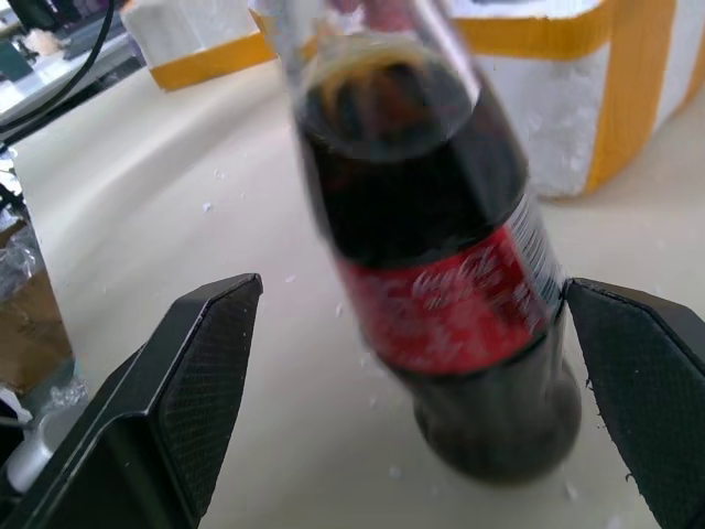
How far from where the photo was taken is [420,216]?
8.3 cm

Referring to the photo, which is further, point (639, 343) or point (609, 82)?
point (609, 82)

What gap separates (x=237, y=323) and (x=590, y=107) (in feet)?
0.568

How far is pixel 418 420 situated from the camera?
17.2 centimetres

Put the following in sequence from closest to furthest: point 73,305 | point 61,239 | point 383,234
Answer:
point 383,234 → point 73,305 → point 61,239

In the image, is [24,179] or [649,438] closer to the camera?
[649,438]

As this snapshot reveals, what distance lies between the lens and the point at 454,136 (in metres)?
0.079

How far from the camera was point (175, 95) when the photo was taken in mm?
579

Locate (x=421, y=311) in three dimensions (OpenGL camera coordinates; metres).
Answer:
(0.015, -0.010, -0.091)

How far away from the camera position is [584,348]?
91mm

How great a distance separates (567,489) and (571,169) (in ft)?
0.456

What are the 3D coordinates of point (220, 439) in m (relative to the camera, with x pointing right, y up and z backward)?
(-0.022, -0.030, -0.075)

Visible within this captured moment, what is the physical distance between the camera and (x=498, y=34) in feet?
0.559

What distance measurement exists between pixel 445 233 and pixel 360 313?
31 mm

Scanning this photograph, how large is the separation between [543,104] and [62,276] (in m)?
0.376

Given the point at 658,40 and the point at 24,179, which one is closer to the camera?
the point at 658,40

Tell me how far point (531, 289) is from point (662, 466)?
3.9 cm

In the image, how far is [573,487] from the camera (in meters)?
0.142

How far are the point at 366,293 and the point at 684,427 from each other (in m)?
0.059

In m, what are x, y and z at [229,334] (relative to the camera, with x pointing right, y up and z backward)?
(-0.022, -0.013, -0.082)

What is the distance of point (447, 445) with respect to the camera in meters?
0.155

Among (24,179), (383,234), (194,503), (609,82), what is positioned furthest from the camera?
(24,179)

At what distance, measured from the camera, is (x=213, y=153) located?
0.416m
